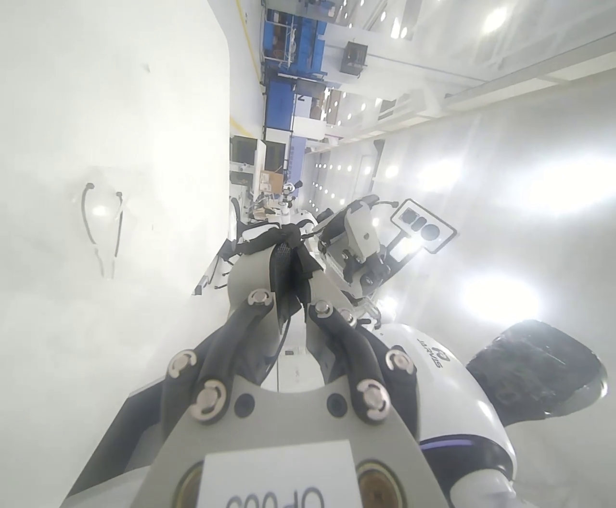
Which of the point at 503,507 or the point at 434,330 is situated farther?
the point at 434,330

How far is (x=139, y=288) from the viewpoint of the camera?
0.307 metres

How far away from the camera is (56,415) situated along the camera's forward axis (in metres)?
0.196

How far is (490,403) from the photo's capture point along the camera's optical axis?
43.2cm

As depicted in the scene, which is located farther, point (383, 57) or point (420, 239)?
point (383, 57)

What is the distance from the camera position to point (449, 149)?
4.259 metres

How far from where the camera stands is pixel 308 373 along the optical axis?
1.457 feet

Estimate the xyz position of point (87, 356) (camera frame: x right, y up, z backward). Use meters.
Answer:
(-0.220, -0.110, -0.226)

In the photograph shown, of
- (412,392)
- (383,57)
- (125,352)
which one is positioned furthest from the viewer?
(383,57)

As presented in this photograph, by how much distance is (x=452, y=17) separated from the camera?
3778 millimetres

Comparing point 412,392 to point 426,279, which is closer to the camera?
point 412,392

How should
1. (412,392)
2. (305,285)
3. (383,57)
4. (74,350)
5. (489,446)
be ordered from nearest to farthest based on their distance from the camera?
(412,392)
(305,285)
(74,350)
(489,446)
(383,57)

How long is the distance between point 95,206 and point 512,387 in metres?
0.788

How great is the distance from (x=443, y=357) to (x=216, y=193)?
0.702 meters

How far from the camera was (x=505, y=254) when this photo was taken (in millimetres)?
3313

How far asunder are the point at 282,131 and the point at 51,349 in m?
6.546

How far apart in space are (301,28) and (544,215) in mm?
5236

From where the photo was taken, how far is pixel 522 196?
3.158 metres

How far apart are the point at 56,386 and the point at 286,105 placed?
21.353 feet

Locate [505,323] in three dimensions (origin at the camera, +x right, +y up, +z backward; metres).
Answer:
(3.190, -1.078, -3.270)

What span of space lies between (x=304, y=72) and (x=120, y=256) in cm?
585.6

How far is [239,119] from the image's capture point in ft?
11.668

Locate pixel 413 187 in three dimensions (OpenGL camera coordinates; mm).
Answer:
(2729, 1505, -5007)
